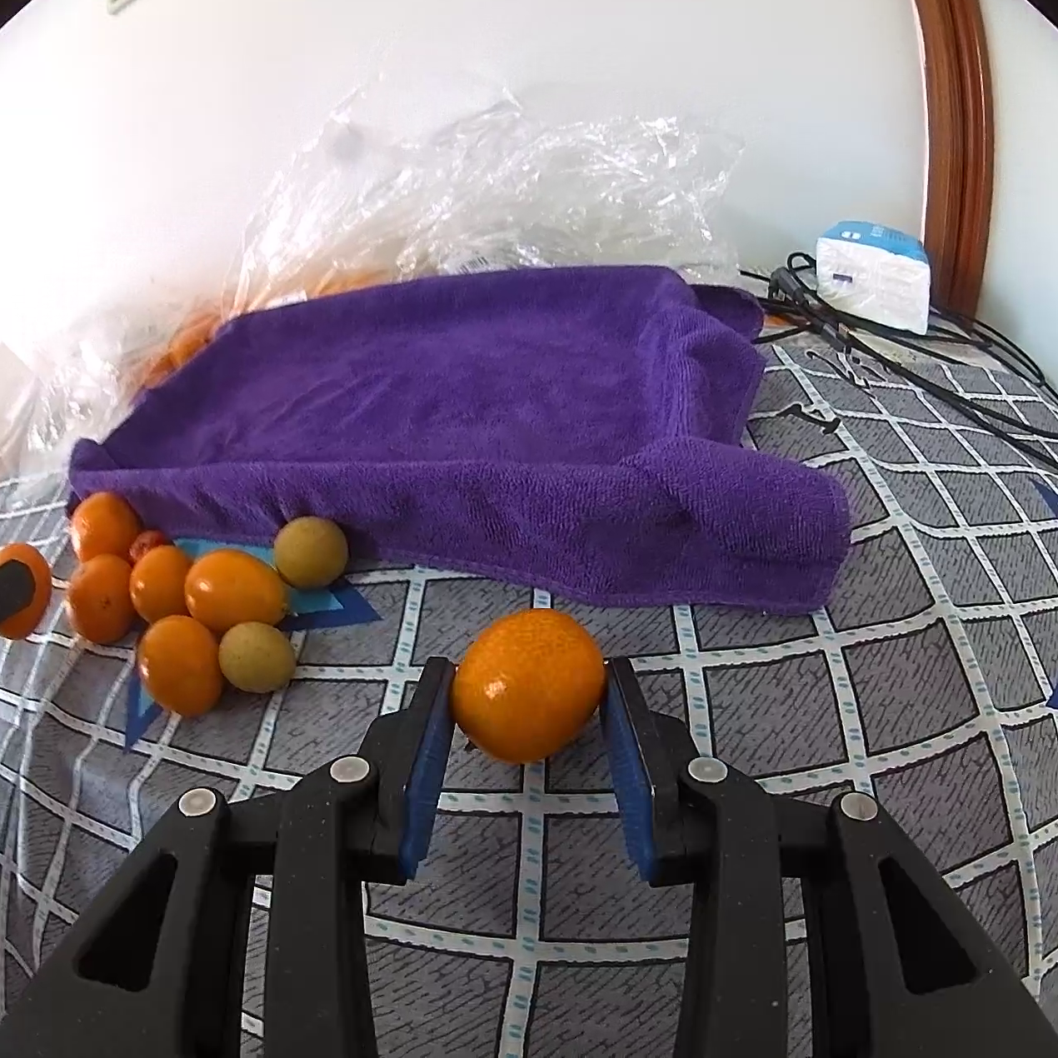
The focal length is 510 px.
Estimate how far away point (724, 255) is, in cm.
32.5
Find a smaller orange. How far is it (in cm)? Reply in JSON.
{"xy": [527, 684], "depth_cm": 9.9}
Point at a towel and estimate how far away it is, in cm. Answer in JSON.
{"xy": [477, 426], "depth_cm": 22.6}
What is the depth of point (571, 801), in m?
0.114
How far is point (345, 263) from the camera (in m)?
0.373
